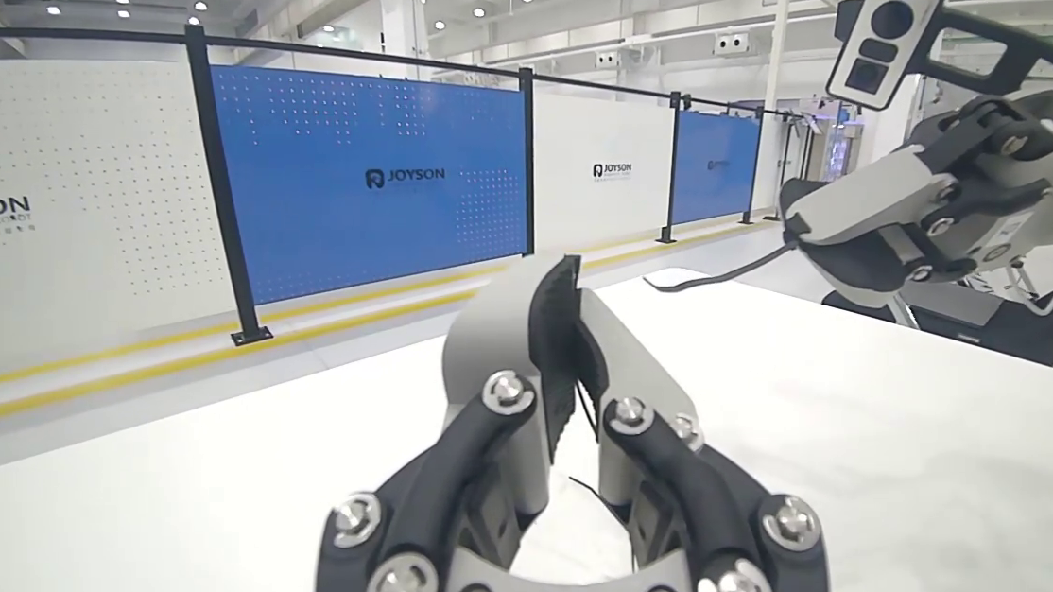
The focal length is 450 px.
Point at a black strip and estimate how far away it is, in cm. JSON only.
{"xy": [198, 45], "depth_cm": 134.7}
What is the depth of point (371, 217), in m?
1.934
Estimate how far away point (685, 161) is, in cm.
342.0
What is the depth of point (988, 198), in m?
0.146
